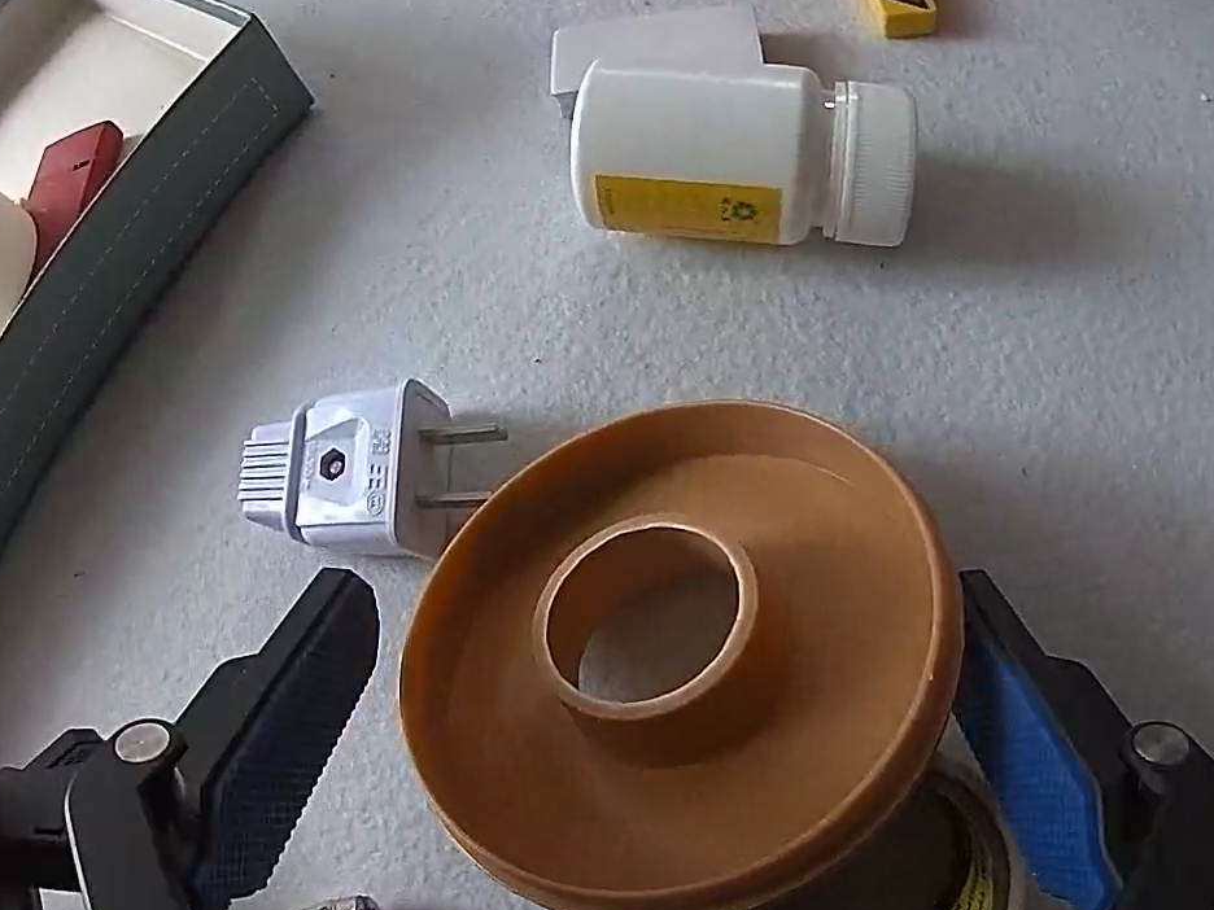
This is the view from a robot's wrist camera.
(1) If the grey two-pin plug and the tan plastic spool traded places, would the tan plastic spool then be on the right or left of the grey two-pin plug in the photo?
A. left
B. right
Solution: A
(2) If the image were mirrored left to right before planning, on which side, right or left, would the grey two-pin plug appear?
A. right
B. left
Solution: A
